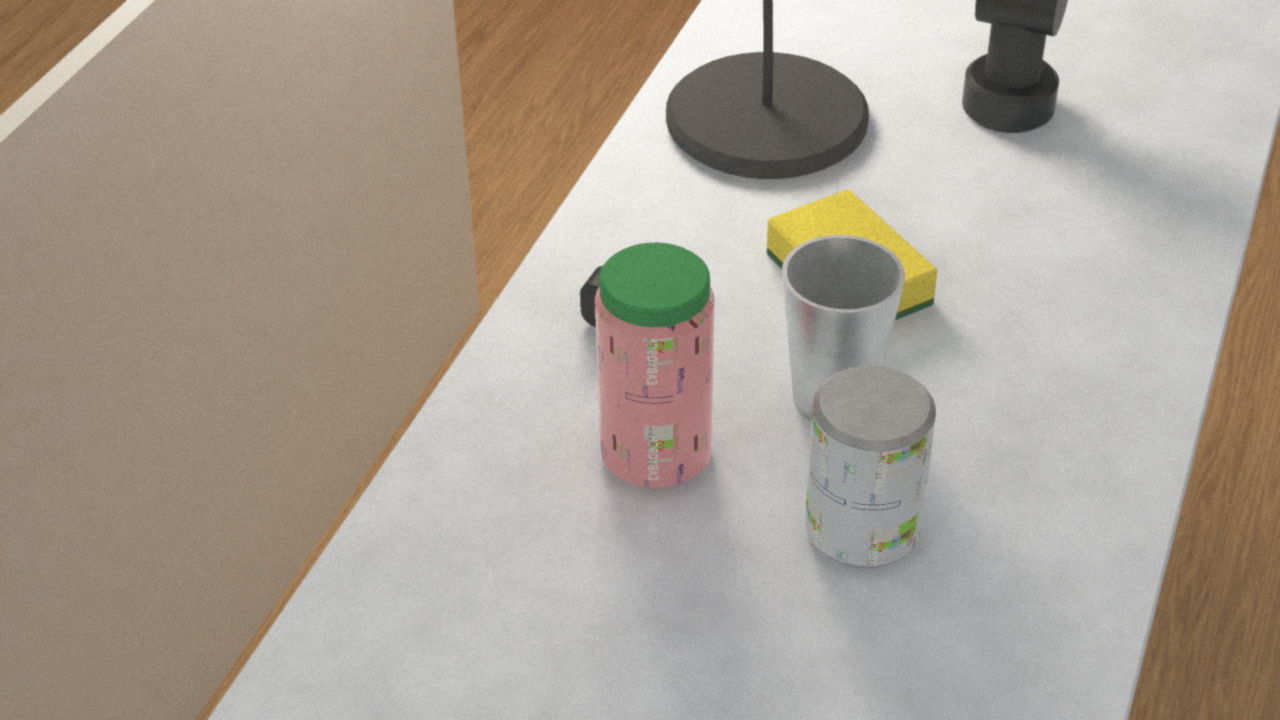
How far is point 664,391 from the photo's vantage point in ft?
3.94

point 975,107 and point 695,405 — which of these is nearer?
point 695,405

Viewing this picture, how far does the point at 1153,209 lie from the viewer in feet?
4.86

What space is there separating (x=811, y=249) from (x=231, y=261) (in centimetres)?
67.2

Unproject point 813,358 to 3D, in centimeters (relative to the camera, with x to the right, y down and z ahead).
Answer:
(11.3, -0.1, 126.3)

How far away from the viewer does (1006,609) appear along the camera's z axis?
3.887ft

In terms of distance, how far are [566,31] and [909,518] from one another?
5.730 feet

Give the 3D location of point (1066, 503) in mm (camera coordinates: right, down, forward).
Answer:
(275, 93, 1251)

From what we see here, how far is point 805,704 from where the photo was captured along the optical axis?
1.13 meters

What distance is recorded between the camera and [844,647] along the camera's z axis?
45.82 inches

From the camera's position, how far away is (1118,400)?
4.339ft

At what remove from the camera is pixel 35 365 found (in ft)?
4.91

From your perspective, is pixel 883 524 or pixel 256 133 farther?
pixel 256 133

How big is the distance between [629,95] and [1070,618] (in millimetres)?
1625

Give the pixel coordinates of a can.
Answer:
[869,465]

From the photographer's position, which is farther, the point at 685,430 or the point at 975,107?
the point at 975,107

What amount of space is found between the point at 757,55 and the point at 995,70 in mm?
200

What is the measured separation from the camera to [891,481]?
1157 millimetres
